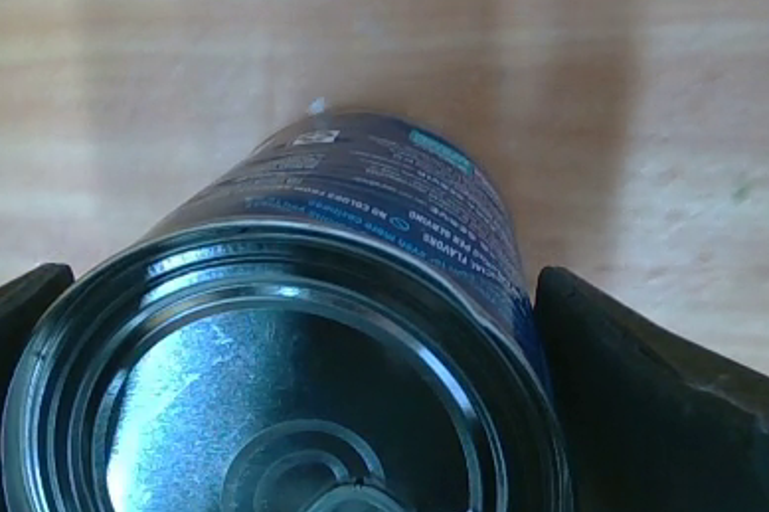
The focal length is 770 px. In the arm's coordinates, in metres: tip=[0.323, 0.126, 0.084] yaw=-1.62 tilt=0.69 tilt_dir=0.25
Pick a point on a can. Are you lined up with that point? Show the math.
Can: at (285, 447)
Going straight down, the gripper lands at: (301, 287)
Error right in the picture ≈ 0.007 m (measured parallel to the ground, though from here the point appears left of the landing spot)
Error up in the picture ≈ -0.015 m
Picture right, in the arm's axes = (cos(yaw), sin(yaw)) = (cos(-1.62), sin(-1.62)) = (-0.049, -0.999)
Picture up, in the arm's axes = (-sin(yaw), cos(yaw)) = (0.999, -0.049)
Move = error right * picture right + error up * picture up = 0.007 * (-0.049, -0.999) + (-0.015) * (0.999, -0.049) = (-0.015, -0.006) m
Target = tip + move = (0.323, 0.126) + (-0.015, -0.006) = (0.308, 0.120) m
Distance to move = sqrt((-0.015)^2 + (-0.006)^2) = 0.016 m
Lined up (within 0.02 m)? 0.016 < 0.02, so yes
